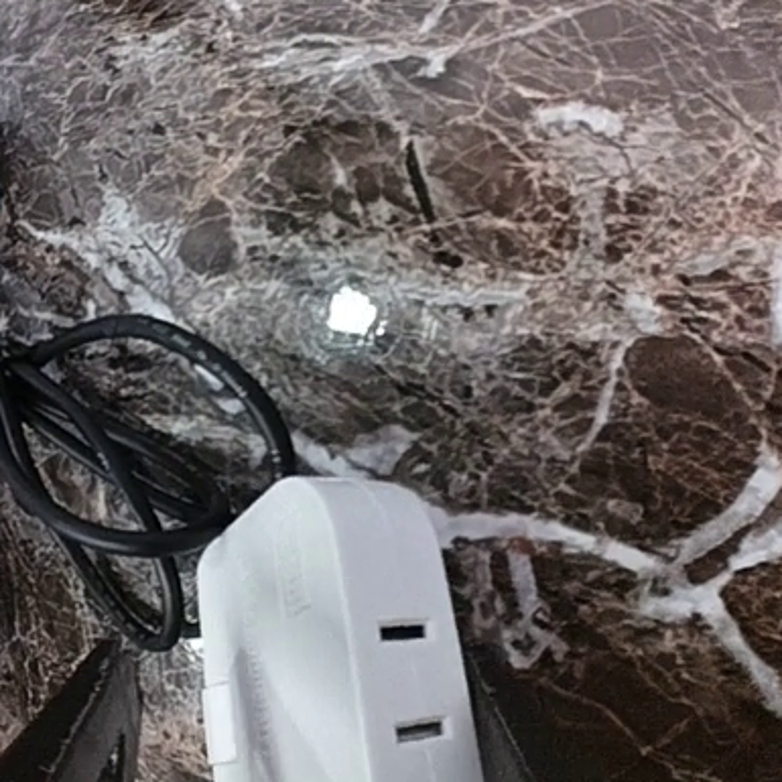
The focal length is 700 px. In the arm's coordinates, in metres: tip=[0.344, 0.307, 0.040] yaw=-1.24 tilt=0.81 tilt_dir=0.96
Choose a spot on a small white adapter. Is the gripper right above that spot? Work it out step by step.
Small white adapter: at (336, 701)
Where the gripper would land: (294, 675)
Gap right in the image ~ 0.009 m
Gap up in the image ~ -0.001 m
Image right, in the arm's axes = (cos(yaw), sin(yaw)) = (cos(-1.24), sin(-1.24)) = (0.325, -0.946)
Image up, in the arm's axes = (-sin(yaw), cos(yaw)) = (0.946, 0.325)
Move = gap right * image right + gap up * image up = 0.009 * (0.325, -0.946) + (-0.001) * (0.946, 0.325) = (0.002, -0.009) m
Goal = tip + move = (0.344, 0.307) + (0.002, -0.009) = (0.346, 0.298) m
Length of the move = sqrt(0.002**2 + (-0.009)**2) = 0.009 m
Lined up (within 0.02 m)? 0.009 < 0.02, so yes
